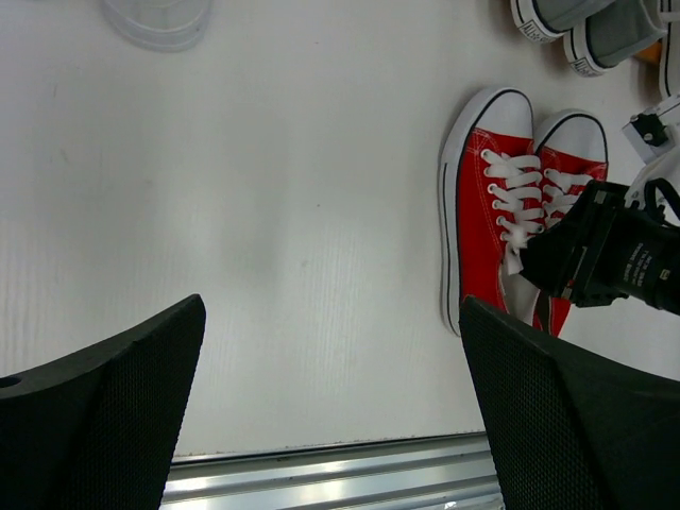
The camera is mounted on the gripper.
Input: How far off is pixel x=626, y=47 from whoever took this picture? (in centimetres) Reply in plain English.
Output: From where the picture was taken, pixel x=626, y=47 is about 38.2 cm away.
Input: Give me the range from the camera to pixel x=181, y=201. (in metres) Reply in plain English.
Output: Pixel x=181, y=201 has a depth from the camera of 0.323 m.
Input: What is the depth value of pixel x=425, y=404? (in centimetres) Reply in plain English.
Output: Pixel x=425, y=404 sits 42.2 cm from the camera.
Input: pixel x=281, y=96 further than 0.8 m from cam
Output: No
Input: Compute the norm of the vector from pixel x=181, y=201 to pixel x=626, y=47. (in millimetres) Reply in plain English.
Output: Taking depth into account, pixel x=181, y=201 and pixel x=626, y=47 are 421 mm apart.
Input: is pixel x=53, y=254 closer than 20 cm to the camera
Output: No
